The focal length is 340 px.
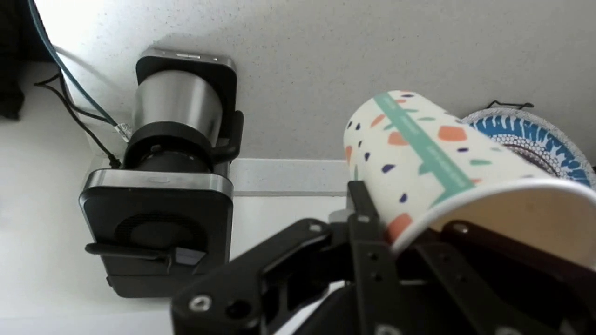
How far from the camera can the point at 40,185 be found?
2.323 ft

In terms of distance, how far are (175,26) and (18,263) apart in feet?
1.605

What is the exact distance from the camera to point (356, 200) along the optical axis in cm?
14.7

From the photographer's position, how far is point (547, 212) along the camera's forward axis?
0.144 metres

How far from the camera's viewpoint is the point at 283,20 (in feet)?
1.965

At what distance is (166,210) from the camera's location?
0.409 m

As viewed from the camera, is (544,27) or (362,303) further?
(544,27)

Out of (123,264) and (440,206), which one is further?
(123,264)

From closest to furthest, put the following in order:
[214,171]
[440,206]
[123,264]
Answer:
[440,206] < [123,264] < [214,171]

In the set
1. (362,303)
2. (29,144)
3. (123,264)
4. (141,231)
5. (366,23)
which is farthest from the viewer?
(29,144)

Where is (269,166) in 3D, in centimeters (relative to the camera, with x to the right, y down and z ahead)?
(-7.4, -0.6, 82.3)

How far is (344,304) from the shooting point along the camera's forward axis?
8.8cm

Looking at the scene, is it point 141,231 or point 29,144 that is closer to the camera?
point 141,231

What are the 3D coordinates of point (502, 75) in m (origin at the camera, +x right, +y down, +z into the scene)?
(0.434, -0.201, 0.735)

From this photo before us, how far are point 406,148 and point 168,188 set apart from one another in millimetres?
319

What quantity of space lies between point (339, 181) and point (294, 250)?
717 millimetres

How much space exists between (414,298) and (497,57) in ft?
2.505

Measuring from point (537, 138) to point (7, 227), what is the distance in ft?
3.697

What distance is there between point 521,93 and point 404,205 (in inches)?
32.35

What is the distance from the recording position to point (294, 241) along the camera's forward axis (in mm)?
113

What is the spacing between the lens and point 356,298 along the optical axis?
82 mm

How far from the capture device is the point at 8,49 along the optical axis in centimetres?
84.0

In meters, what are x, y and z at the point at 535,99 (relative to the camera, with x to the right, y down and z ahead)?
(0.545, -0.161, 0.794)
